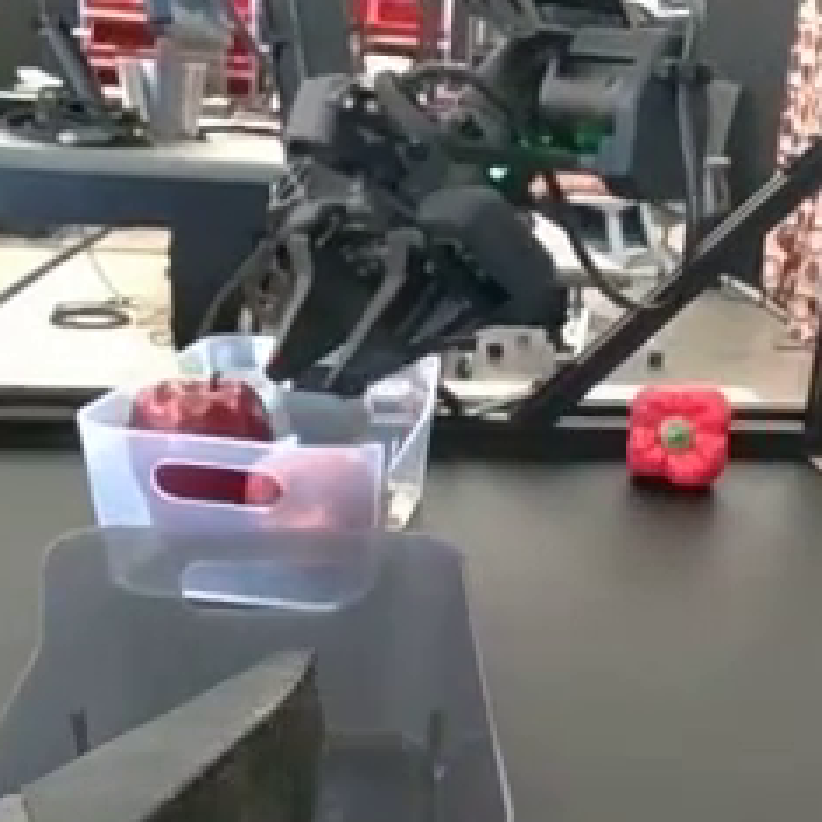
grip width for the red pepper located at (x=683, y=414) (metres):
0.060
